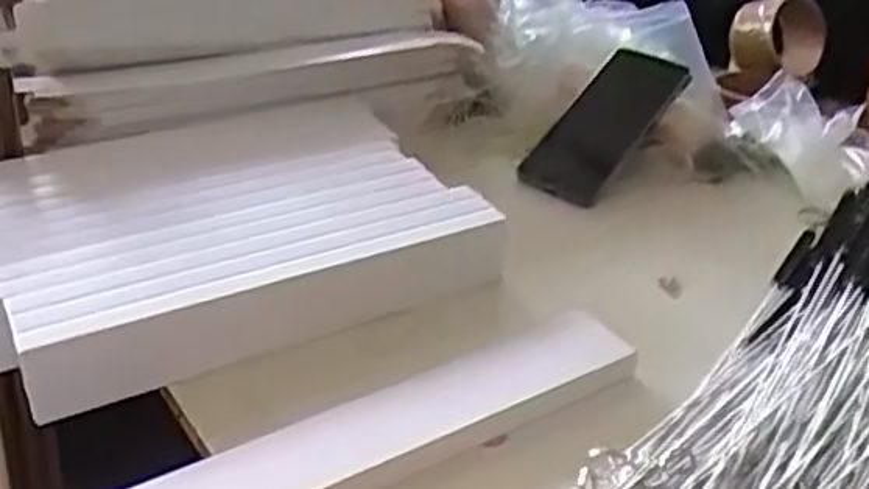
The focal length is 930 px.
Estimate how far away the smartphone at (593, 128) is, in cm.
76.6
